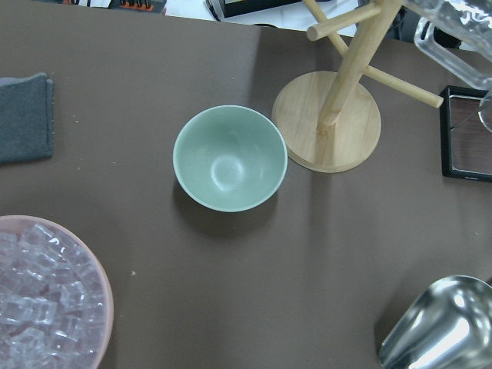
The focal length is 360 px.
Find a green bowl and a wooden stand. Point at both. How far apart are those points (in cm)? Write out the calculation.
Green bowl: at (229, 154), depth ≈ 46.8 cm
Wooden stand: at (327, 118), depth ≈ 46.2 cm
Gap in the image plane ≈ 13.5 cm
Depth gap = 46.8 − 46.2 = 0.6 cm
Total distance = √(gap in the image plane² + depth gap²) = √(13.5² + 0.6²) = 13.5 cm
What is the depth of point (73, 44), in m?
0.521
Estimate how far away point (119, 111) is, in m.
0.492
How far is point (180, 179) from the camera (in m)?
0.407
